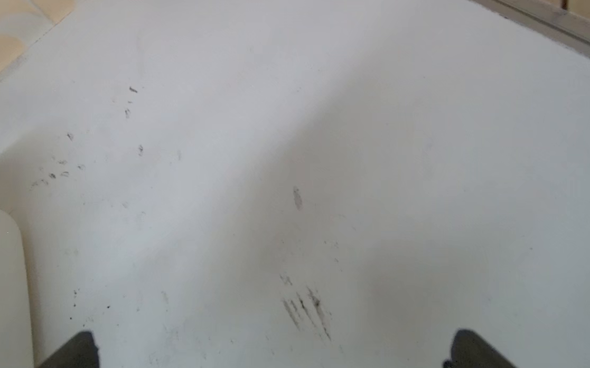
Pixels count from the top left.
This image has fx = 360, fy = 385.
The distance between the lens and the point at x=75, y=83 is 348 millimeters.
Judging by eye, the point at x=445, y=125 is 212 millimeters from the camera.
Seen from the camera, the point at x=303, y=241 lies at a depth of 210 millimeters.
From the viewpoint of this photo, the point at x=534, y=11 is 282 millimeters away.
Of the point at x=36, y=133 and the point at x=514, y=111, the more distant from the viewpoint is the point at x=36, y=133.
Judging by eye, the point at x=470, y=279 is 179 millimeters from the camera.
